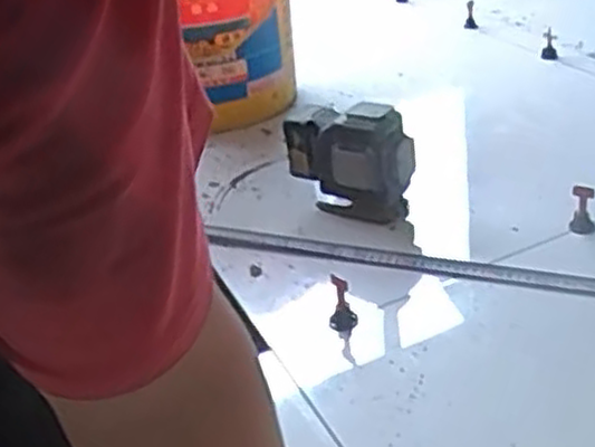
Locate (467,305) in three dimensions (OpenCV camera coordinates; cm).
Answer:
(17.5, 8.5, 83.0)

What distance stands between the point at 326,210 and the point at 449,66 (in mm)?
761

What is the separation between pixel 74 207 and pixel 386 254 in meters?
0.703

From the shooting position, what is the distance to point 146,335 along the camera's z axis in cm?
30.6

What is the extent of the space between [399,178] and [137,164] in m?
0.729

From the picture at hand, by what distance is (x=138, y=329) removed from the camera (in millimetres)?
303

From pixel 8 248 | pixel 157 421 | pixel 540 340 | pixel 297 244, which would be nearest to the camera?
pixel 8 248

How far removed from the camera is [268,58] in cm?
131.4

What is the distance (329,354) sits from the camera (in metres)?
0.874

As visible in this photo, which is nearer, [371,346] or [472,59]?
[371,346]

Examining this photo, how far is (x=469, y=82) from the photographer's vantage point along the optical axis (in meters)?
1.666

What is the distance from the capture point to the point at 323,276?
933 millimetres

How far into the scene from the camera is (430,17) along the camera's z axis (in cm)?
184.5

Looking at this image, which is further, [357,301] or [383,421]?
[357,301]

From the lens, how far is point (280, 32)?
1.341 metres

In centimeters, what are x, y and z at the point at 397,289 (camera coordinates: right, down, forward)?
(10.8, 7.1, 87.2)

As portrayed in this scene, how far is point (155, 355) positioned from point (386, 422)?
43.4 centimetres

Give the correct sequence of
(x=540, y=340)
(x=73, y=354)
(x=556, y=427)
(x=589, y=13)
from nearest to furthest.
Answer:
1. (x=73, y=354)
2. (x=556, y=427)
3. (x=540, y=340)
4. (x=589, y=13)

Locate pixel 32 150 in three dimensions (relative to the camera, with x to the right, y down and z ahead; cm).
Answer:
(-7.4, -2.1, 24.4)

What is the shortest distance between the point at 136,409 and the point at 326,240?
64.4 centimetres

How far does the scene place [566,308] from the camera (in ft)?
2.656

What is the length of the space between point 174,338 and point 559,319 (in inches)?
22.59
